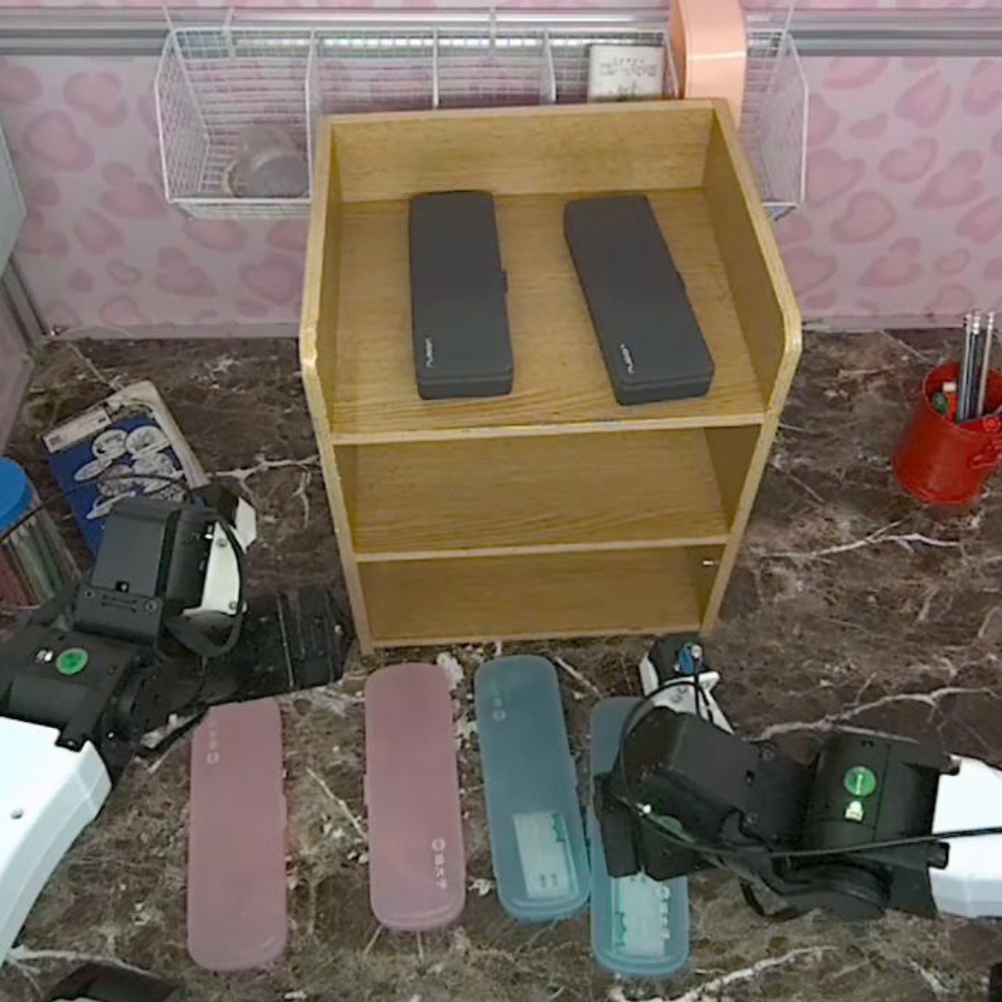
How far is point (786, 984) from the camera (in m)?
0.80
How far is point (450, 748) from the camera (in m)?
0.91
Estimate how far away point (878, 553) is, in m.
1.04
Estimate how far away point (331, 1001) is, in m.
0.79
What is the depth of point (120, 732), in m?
0.54
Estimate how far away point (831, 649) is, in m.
0.97
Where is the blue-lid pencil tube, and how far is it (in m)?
(20, 556), 0.875 m
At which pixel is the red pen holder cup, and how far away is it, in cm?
(960, 427), 102.3 cm
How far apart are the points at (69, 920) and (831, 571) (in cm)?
73.3
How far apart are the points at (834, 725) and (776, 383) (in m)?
0.38
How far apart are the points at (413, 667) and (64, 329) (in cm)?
63.5
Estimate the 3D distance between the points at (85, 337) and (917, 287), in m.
0.99
